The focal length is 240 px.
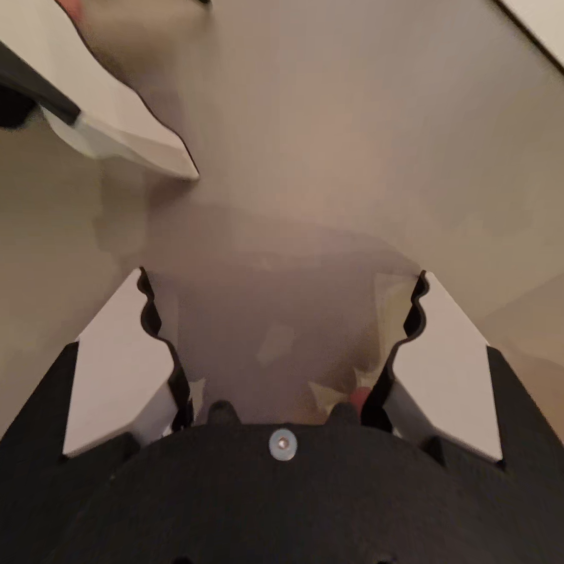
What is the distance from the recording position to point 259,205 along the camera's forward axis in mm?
144

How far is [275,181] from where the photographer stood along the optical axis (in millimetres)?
145

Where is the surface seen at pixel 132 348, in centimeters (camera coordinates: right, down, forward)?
(-4.8, 2.1, 7.5)

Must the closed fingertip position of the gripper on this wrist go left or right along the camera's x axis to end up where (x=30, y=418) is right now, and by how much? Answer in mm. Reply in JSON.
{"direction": "left", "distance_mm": 61}

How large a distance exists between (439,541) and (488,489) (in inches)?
0.70

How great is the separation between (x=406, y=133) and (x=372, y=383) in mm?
153

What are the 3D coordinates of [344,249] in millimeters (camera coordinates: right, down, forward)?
(37, -19, 141)

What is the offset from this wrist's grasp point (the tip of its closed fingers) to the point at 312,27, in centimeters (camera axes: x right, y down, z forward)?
(1.9, -15.0, 0.0)

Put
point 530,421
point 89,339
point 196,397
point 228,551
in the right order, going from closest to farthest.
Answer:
point 228,551, point 530,421, point 89,339, point 196,397

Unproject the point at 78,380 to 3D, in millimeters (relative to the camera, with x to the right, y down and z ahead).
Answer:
(-56, 27, 65)

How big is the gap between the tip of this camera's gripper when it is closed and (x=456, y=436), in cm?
11.7

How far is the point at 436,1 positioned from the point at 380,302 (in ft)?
0.657

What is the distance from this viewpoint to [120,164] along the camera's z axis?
0.145 meters

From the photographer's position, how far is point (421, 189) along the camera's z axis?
0.474 ft

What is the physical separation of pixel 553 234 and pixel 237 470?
0.679 feet

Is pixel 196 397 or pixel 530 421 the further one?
pixel 196 397

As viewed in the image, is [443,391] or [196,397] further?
[196,397]

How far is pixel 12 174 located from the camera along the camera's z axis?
0.470ft

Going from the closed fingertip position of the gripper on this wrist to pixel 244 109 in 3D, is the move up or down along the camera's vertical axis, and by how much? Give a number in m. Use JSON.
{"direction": "up", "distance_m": 0.094}

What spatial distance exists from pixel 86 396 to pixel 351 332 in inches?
4.65

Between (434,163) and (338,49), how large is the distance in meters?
0.096

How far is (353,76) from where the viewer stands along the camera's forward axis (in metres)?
0.150

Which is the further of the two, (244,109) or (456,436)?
(244,109)

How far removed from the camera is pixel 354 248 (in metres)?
0.141

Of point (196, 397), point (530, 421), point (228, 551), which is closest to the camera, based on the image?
point (228, 551)

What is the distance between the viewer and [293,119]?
14.8 centimetres

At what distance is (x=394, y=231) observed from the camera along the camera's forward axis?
0.142 m
